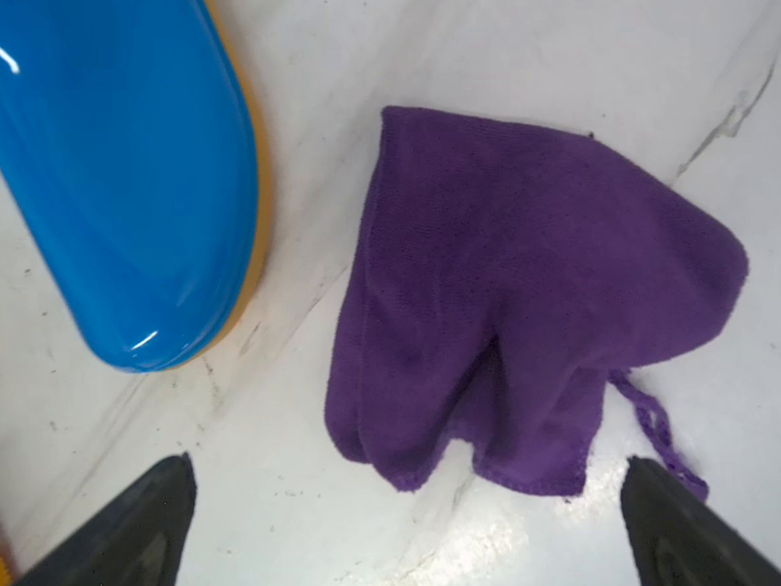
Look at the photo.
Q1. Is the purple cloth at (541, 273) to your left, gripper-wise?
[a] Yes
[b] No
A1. b

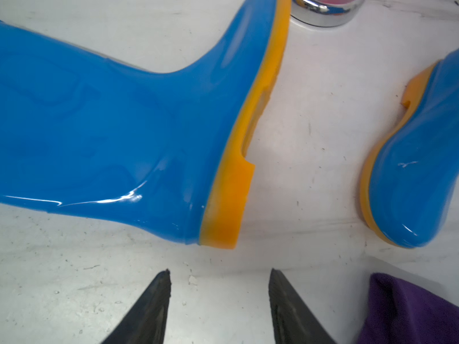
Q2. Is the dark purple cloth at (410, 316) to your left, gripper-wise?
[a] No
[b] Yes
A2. a

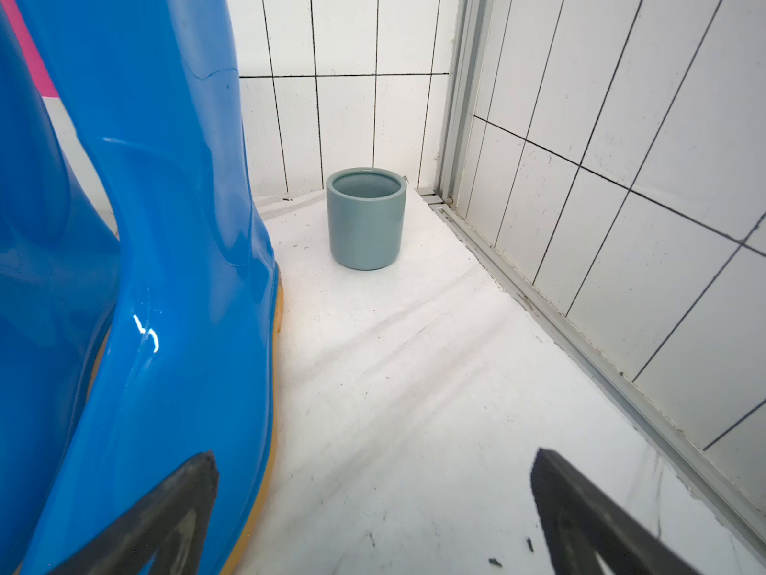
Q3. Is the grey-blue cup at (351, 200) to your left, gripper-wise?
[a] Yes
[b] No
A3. a

